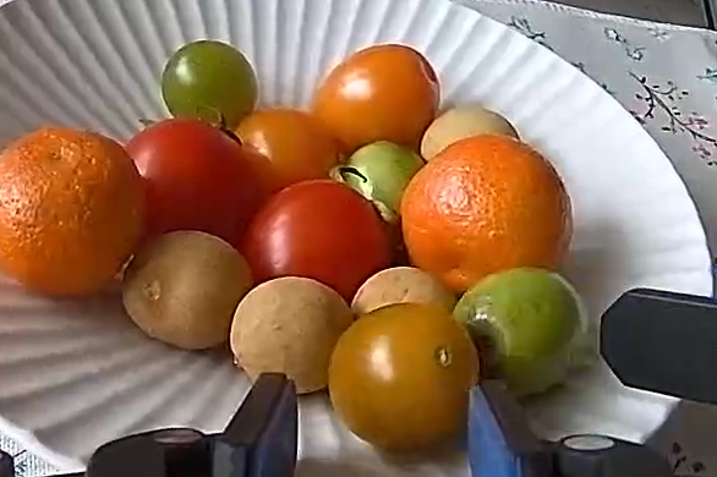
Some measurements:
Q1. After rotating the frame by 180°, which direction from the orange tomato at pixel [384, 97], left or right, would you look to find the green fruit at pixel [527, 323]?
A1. left

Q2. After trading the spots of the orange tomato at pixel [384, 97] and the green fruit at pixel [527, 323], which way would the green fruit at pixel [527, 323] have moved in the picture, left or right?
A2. left

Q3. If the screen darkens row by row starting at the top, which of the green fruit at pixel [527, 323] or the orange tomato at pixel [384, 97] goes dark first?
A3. the orange tomato

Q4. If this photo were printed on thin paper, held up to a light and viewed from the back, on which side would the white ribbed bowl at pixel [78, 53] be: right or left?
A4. right

